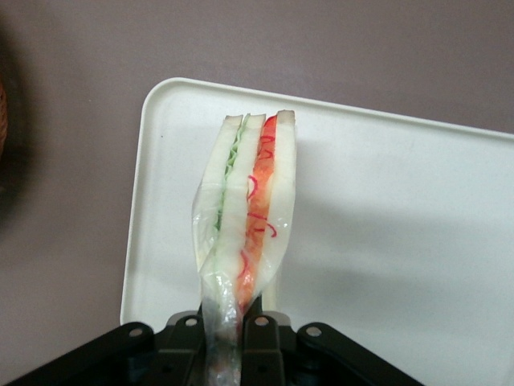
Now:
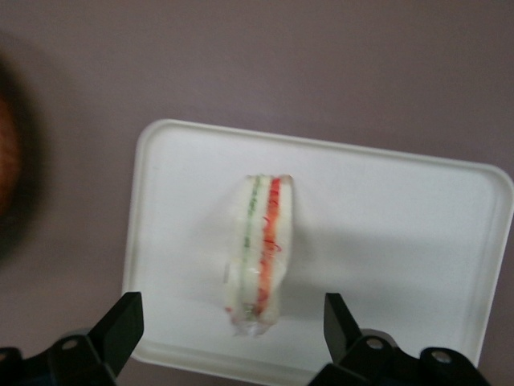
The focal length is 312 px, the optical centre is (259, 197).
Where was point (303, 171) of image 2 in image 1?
[338, 145]
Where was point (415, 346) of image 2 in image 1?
[458, 355]
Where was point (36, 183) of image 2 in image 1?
[27, 150]
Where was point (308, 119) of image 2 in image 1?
[347, 80]
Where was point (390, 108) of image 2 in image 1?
[452, 68]
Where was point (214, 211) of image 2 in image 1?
hidden
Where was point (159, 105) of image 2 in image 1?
[167, 60]
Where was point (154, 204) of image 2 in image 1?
[160, 178]
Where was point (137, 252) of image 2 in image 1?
[140, 232]
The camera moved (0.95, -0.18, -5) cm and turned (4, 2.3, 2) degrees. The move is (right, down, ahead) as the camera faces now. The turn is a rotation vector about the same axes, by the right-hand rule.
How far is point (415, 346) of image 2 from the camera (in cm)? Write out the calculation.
In image 1: (458, 355)
Lens distortion: small
Without the rotation = (458, 355) rotated by (-4, -2.3, -2) degrees = (454, 372)
Parallax in x = 454 - 415 = 39 px
Pixels from centre = 454 - 259 = 195 px
Depth = (focal length · move right - pixels from centre · move ahead) / parallax = (312 · 0.95 - 195 · (-5)) / 39 = (296.4 - (-975)) / 39 = 1271.4 / 39 = 32.6 cm
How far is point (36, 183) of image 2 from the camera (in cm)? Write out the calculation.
In image 1: (27, 150)
Lens distortion: small
Without the rotation = (27, 150) rotated by (-4, -2.3, -2) degrees = (8, 179)
Parallax in x = 8 - 36 = -28 px
Pixels from centre = 8 - 259 = -251 px
Depth = (focal length · move right - pixels from centre · move ahead) / parallax = (312 · 0.95 - (-251) · (-5)) / (-28) = (296.4 - 1255) / (-28) = -958.6 / (-28) = 34.2 cm
